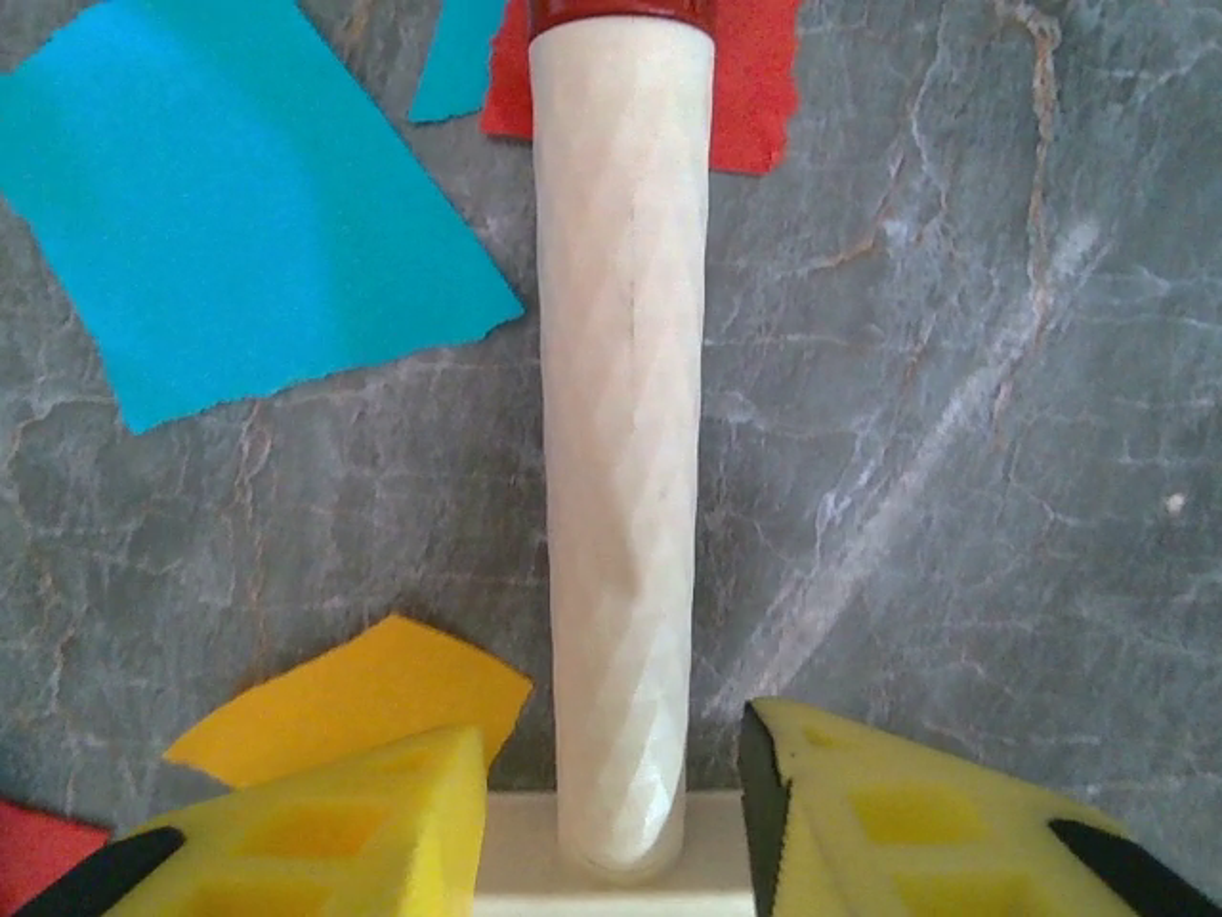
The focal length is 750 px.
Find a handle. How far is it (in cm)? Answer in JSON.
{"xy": [621, 85], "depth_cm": 8.6}
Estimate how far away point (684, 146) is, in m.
0.090
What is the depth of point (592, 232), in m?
0.090
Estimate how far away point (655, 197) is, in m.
0.090
